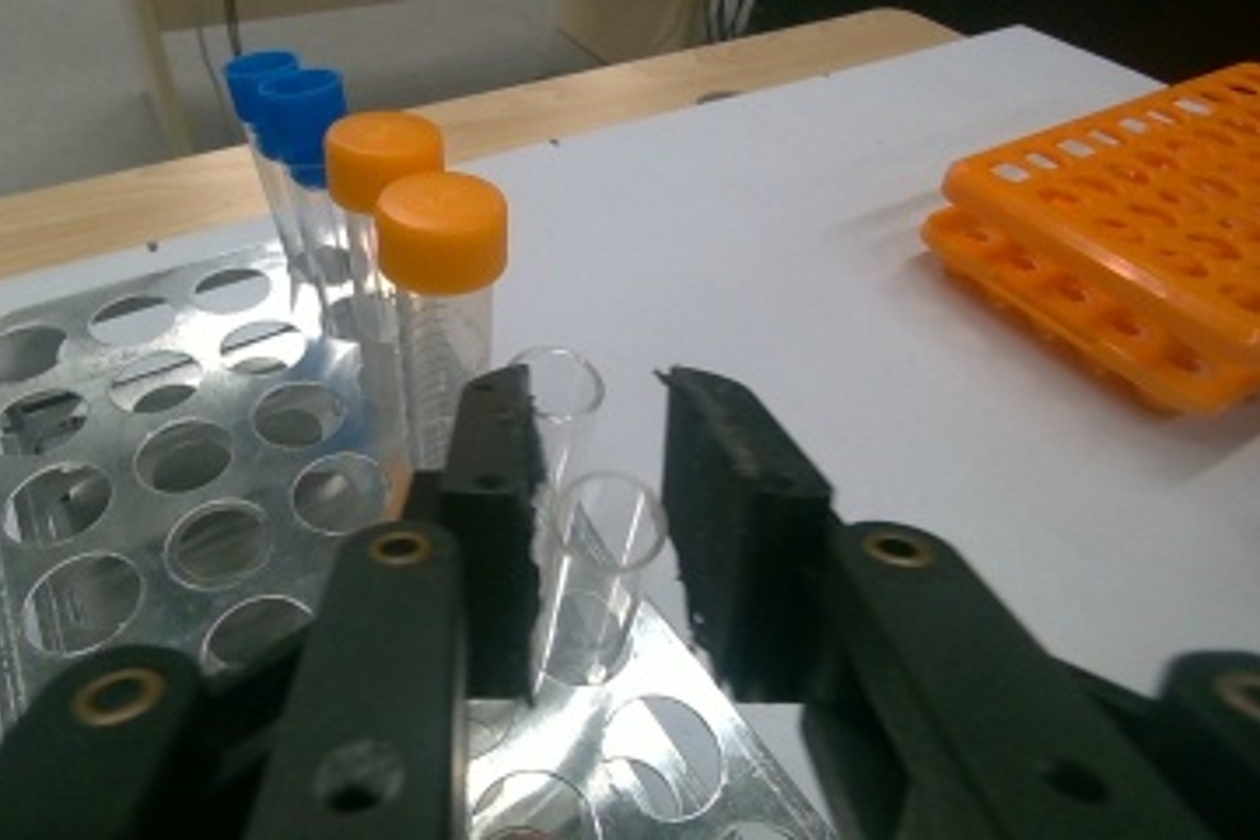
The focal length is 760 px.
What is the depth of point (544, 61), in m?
2.07
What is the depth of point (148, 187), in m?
0.38
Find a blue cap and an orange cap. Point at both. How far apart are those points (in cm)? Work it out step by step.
Blue cap: at (302, 96), depth: about 14.5 cm
Orange cap: at (383, 145), depth: about 12.9 cm
Difference across the image: about 2.4 cm
Depth difference = 14.5 - 12.9 = 1.6 cm
Total distance = sqrt(difference across the image^2 + depth difference^2) = sqrt(2.4^2 + 1.6^2) = 2.9 cm
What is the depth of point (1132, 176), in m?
0.31
